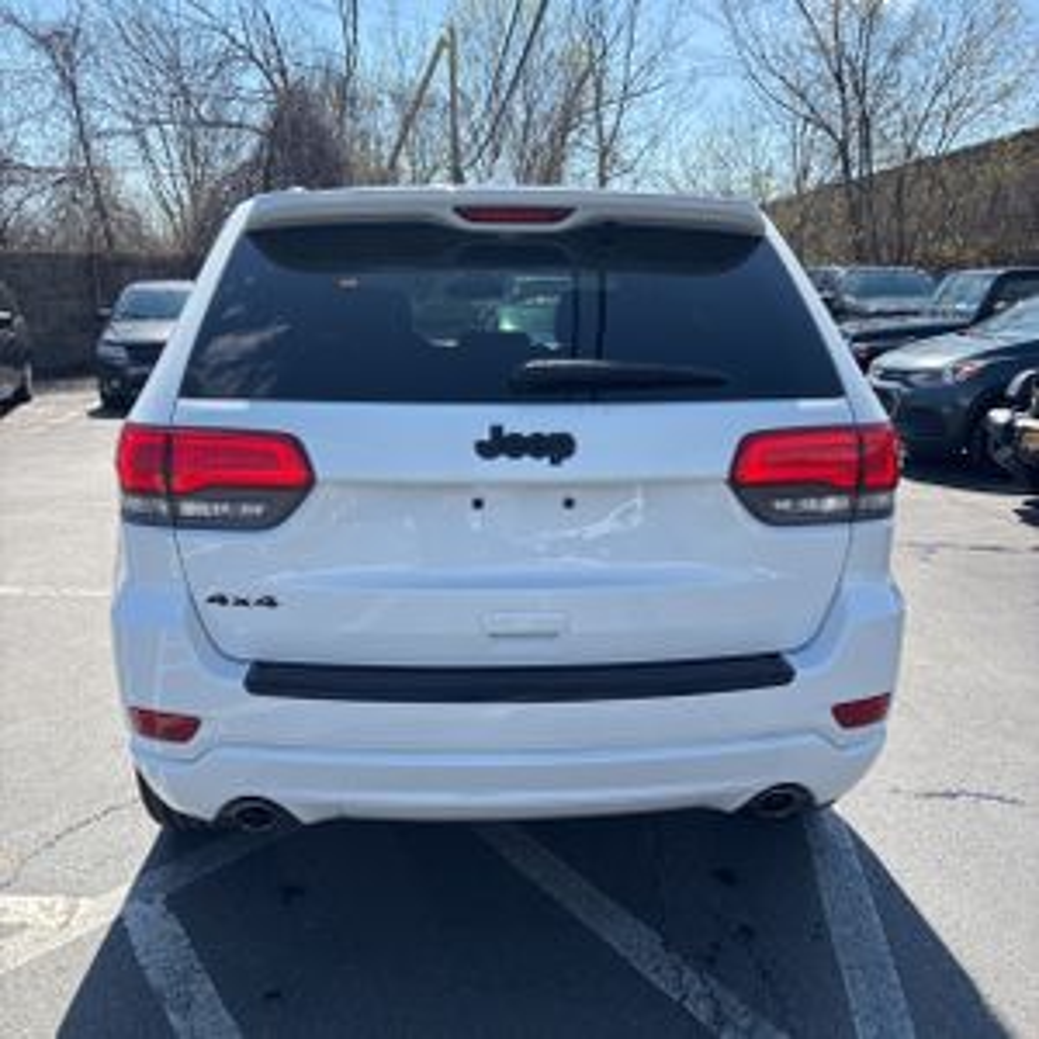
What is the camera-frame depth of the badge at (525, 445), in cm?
199.8
